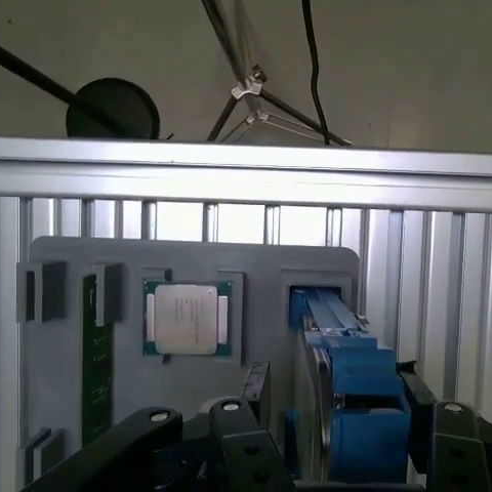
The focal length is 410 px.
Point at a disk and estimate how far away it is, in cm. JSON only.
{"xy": [349, 360], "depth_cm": 11.9}
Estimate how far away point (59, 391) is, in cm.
25.2
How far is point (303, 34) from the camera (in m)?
1.051
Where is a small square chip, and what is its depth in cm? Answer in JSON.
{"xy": [187, 319], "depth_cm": 23.9}
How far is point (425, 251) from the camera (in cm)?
26.2
